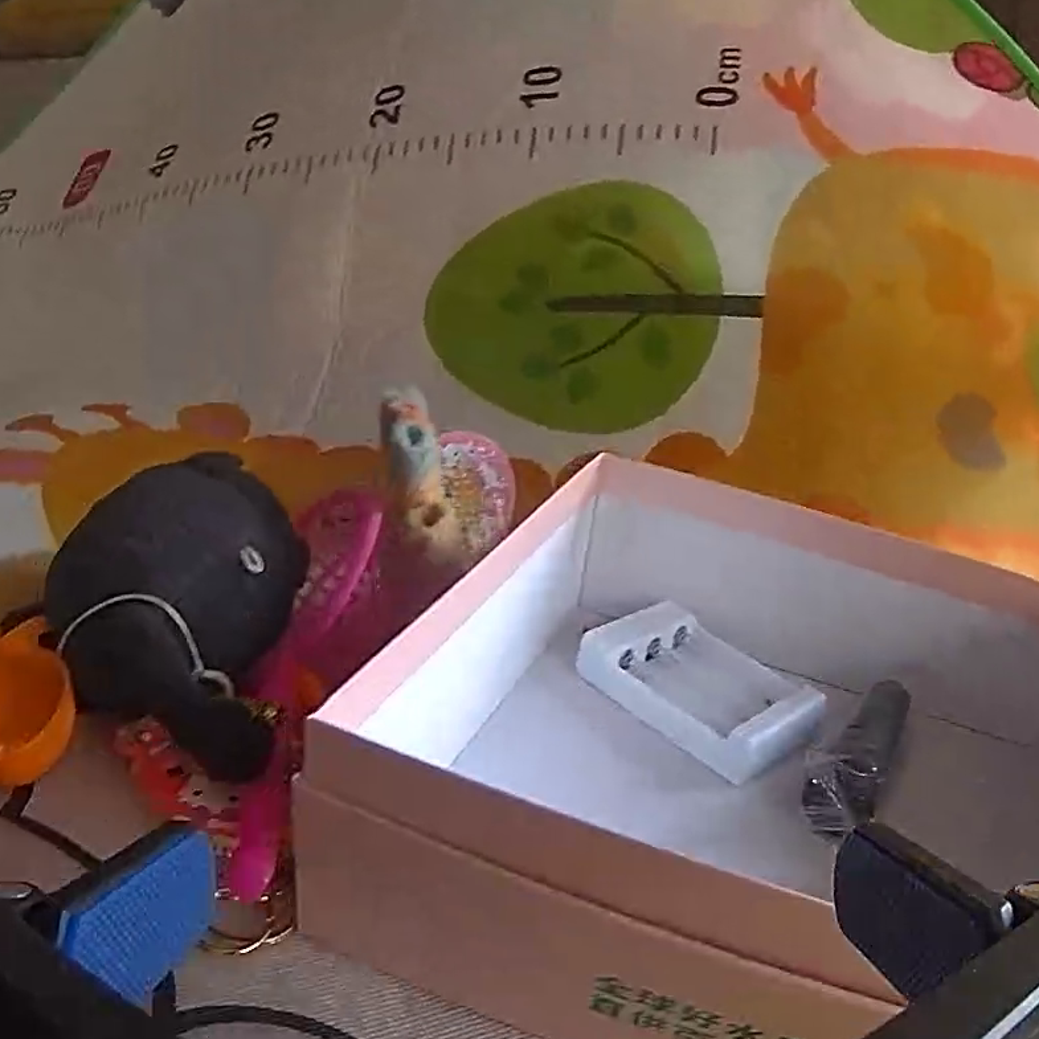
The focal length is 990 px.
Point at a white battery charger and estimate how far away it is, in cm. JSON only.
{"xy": [698, 698], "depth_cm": 33.1}
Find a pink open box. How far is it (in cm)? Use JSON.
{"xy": [506, 909], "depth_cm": 19.8}
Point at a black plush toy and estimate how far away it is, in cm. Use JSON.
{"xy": [181, 565], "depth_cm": 26.2}
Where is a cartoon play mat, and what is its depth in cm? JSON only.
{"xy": [268, 261], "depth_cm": 56.8}
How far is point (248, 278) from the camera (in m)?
0.573
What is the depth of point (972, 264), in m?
0.429
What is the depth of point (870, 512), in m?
0.425
